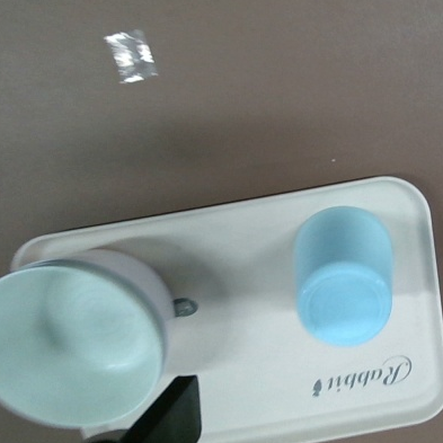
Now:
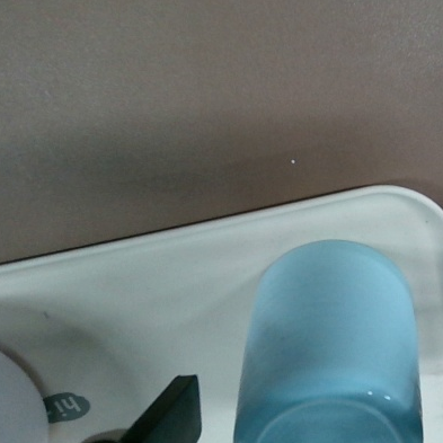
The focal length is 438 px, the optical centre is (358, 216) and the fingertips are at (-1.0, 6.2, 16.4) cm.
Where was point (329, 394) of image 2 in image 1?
[344, 274]
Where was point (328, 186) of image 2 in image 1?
[350, 175]
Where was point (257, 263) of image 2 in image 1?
[300, 219]
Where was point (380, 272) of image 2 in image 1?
[374, 225]
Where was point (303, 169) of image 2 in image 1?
[334, 164]
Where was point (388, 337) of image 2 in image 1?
[377, 253]
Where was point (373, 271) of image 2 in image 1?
[371, 224]
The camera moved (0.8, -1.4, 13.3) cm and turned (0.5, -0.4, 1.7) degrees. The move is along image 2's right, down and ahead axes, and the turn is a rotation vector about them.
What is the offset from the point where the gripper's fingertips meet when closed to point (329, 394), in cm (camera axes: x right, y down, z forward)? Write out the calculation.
Same point in image 1: (344, 274)
Lens distortion: small
Corrected for the turn = (344, 274) rotated by (-0.5, 0.4, -1.7) degrees = (349, 278)
Disparity in y = 278 - 394 = -116 px
Pixels from centre = 278 - 216 = 62 px
Depth = (focal length * move down - pixels from centre * move ahead) / disparity = (438 * (-1.4) - 62 * 13.3) / (-116) = (-613.2 - 824.6) / (-116) = -1437.8 / (-116) = 12.4 cm
Right of the camera = (x - centre x) * depth / focal length = (329 - 358) * 12.4 / 438 = -0.8 cm
Down from the camera = (y - centre y) * depth / focal length = (394 - 216) * 12.4 / 438 = 5.0 cm
From the fingertips = (right, down, depth) - fingertips = (-0.8, 5.0, 12.4) - (-1.0, 6.2, 16.4) = (0.2, -1.2, -4.0) cm
Between the fingers? maybe
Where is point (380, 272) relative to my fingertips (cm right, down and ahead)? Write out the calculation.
Same point in image 1: (374, 225)
Lens distortion: small
Corrected for the turn = (374, 225) rotated by (-0.5, 0.4, -1.7) degrees = (377, 228)
Disparity in y = 228 - 272 = -44 px
Pixels from centre = 228 - 216 = 12 px
Depth = (focal length * move down - pixels from centre * move ahead) / disparity = (438 * (-1.4) - 12 * 13.3) / (-44) = (-613.2 - 159.6) / (-44) = -772.8 / (-44) = 17.6 cm
Right of the camera = (x - centre x) * depth / focal length = (380 - 358) * 17.6 / 438 = 0.9 cm
Down from the camera = (y - centre y) * depth / focal length = (272 - 216) * 17.6 / 438 = 2.3 cm
From the fingertips = (right, down, depth) - fingertips = (0.9, 2.3, 17.6) - (-1.0, 6.2, 16.4) = (1.9, -3.9, 1.2) cm
Between the fingers? no
